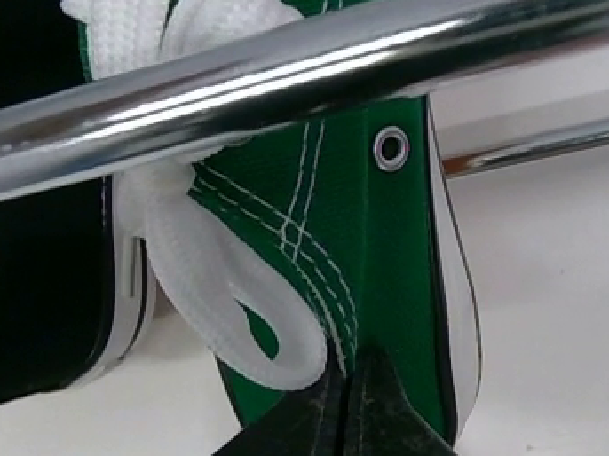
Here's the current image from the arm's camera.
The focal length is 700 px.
In this image, the depth of the spot at (141, 144) is roughly 10.1 centimeters.
The direct distance between the spot at (556, 155) and the spot at (29, 0) works out to 17.9 centimeters.
The vector from the spot at (595, 268) to the spot at (59, 77) has a length of 18.7 centimeters.
In this image, the depth of the spot at (556, 155) is roughly 24.2 centimeters.
From the viewpoint of this photo, the spot at (59, 77) is 22.0 centimeters away.
From the lens, the spot at (595, 268) is about 23.8 centimeters away.
From the lens, the spot at (574, 187) is about 24.0 centimeters away.
